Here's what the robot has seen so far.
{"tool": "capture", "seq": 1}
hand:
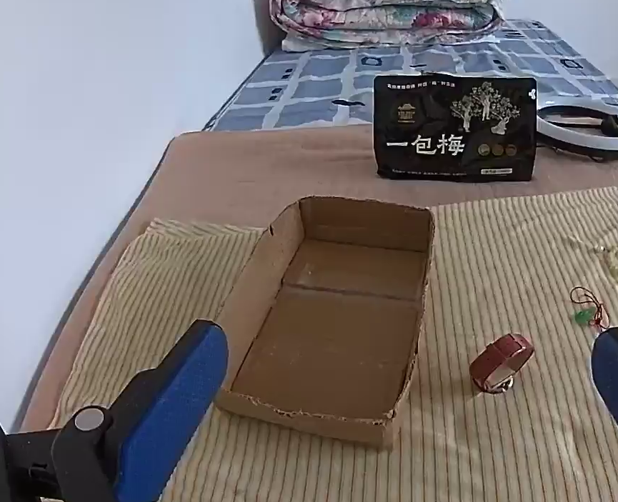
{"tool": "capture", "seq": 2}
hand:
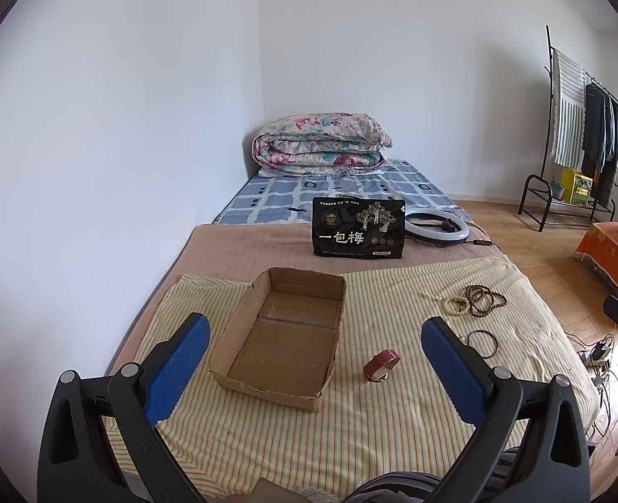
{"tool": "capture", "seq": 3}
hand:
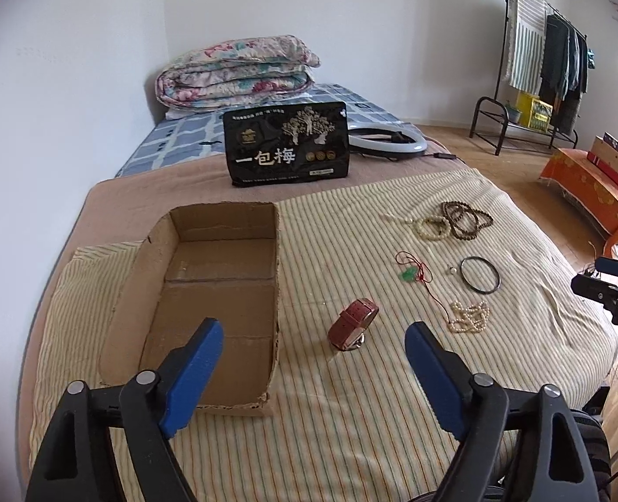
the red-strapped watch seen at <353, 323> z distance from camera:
23.7 cm.
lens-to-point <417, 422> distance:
20.7 cm.
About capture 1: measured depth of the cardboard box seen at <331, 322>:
44.2 cm.
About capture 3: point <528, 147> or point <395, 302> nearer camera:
Point <395, 302>.
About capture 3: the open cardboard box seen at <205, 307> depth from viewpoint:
30.1 cm.
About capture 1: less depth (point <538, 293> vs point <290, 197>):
Point <538, 293>.
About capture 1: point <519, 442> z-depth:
31.1 cm.
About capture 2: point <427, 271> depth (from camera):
58.2 cm.
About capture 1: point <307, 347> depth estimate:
42.3 cm.
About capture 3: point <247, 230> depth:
37.6 cm.
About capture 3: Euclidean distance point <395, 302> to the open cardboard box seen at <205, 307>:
22.7 cm.
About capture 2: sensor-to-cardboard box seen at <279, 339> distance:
43.6 cm.
